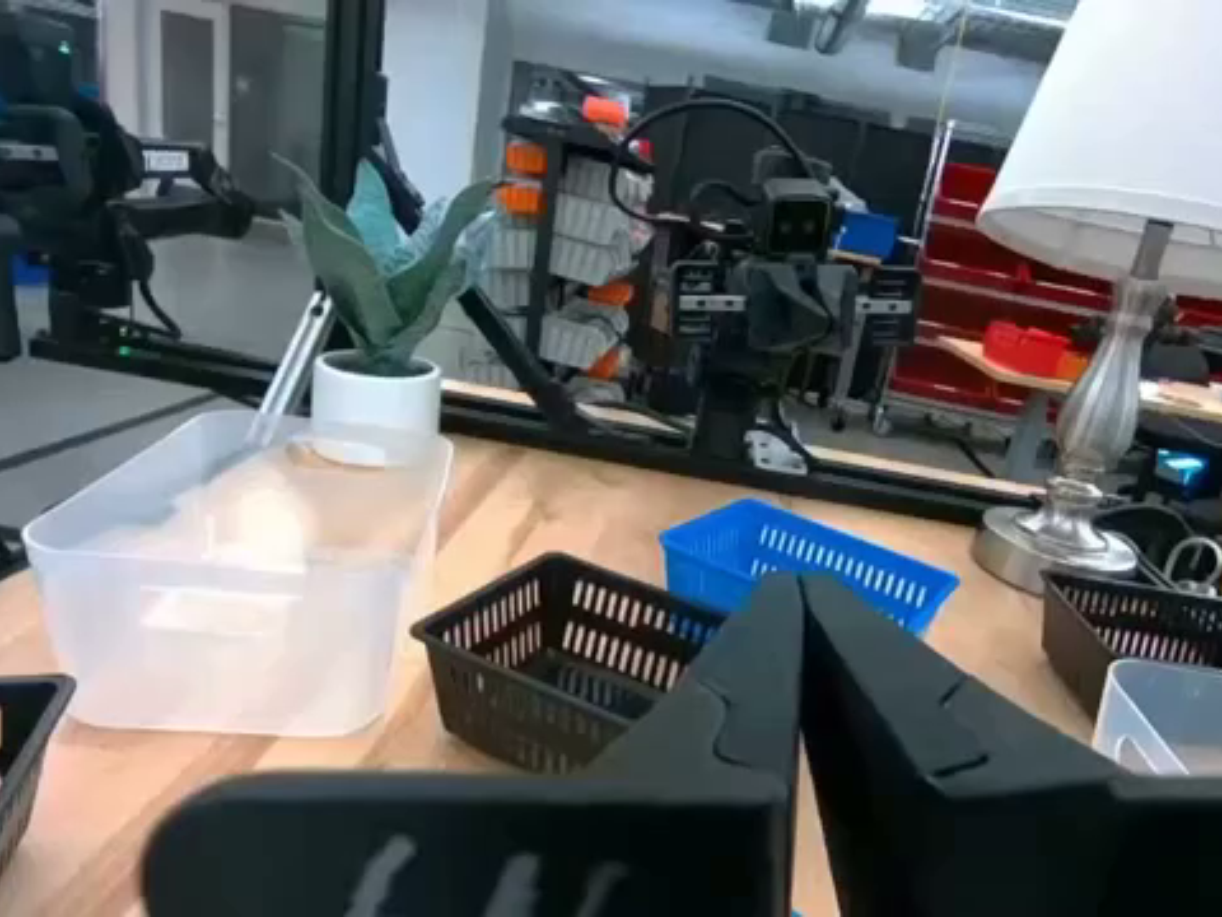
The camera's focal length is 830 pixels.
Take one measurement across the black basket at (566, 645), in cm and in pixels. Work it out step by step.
True size ≈ 12.2 cm
Opposite edges: (444, 725), (677, 598)
Size in pixels = √((677 - 444)² + (725 - 598)²) = 265 px
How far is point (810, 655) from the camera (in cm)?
8.4
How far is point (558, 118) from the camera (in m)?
2.502
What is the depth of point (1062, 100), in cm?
56.3
